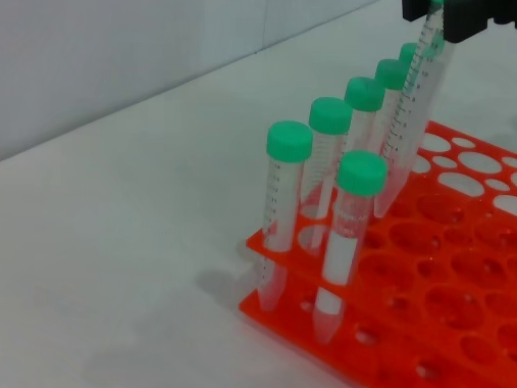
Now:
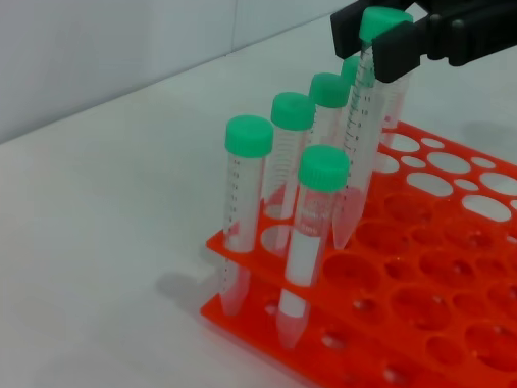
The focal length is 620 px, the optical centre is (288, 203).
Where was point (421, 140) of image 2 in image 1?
[452, 139]
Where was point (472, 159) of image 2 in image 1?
[503, 159]
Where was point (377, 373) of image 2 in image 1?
[410, 368]
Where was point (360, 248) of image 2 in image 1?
[393, 248]
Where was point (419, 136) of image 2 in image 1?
[450, 135]
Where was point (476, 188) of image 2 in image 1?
[507, 188]
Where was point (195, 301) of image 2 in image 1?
[233, 297]
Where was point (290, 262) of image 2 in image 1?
[326, 262]
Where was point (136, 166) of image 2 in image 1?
[173, 164]
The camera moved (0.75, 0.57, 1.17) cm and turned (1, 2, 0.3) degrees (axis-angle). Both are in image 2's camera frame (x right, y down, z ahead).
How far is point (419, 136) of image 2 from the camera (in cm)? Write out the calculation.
Same point in image 1: (450, 135)
Lens distortion: small
With the camera's turn undone = (450, 135) rotated by (-1, -2, -0.3) degrees = (426, 146)
Disparity in y = 146 - 136 = 10 px
Pixels from centre = 146 - 203 = -57 px
Depth = (focal length * move down - pixels from centre * move ahead) / disparity = (620 * 0.57 - (-57) * 1.17) / 10 = (353.4 - (-66.69)) / 10 = 420.09 / 10 = 42.0 cm
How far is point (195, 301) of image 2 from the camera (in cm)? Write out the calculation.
Same point in image 1: (233, 297)
Lens distortion: small
With the camera's turn undone = (233, 297) rotated by (-1, -2, -0.3) degrees = (211, 309)
Disparity in x = 211 - 195 = 16 px
Pixels from centre = 211 - 288 = -77 px
Depth = (focal length * move right - pixels from centre * move ahead) / disparity = (620 * 0.75 - (-77) * 1.17) / 16 = (465 - (-90.09)) / 16 = 555.09 / 16 = 34.7 cm
